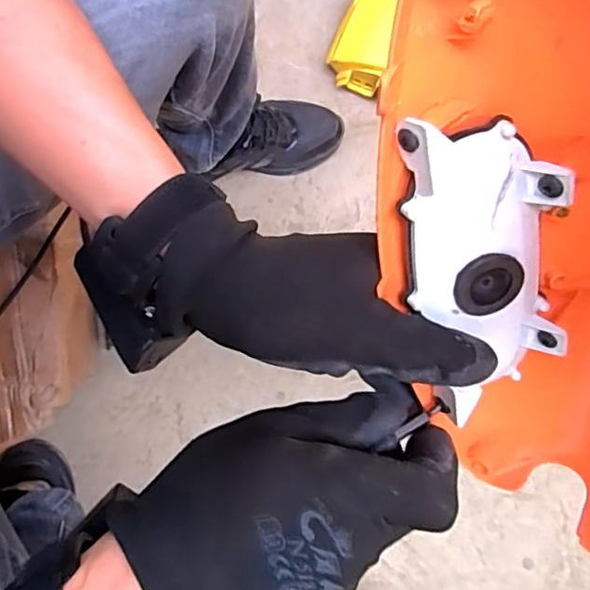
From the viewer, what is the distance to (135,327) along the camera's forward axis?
0.27m

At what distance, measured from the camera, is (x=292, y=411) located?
267mm

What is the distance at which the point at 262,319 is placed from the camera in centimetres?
22.3

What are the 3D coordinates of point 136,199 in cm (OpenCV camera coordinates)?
(-7.0, -4.2, 23.0)

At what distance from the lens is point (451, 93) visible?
19.8 centimetres

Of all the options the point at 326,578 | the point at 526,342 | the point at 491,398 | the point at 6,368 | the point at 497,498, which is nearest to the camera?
the point at 326,578

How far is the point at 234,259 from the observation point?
224mm

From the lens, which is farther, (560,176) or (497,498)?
(497,498)

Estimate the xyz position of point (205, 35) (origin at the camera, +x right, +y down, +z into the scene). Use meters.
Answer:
(-0.051, -0.147, 0.292)

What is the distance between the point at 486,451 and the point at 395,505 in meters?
0.11

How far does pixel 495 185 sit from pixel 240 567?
0.568ft

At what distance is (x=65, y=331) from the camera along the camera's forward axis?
0.53m

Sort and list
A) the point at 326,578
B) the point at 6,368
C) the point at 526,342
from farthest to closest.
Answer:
the point at 6,368 > the point at 526,342 > the point at 326,578

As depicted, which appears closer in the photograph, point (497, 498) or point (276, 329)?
point (276, 329)

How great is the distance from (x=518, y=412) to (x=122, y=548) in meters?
0.22

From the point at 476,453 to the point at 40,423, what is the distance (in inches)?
15.29

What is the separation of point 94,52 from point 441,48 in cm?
15.2

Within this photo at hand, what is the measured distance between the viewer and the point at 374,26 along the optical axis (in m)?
0.73

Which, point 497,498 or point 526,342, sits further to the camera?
point 497,498

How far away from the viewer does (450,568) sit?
771 millimetres

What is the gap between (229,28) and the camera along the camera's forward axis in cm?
31.7

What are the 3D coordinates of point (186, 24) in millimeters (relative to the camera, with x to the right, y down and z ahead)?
(-59, -146, 276)

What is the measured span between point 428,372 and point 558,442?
14.4cm
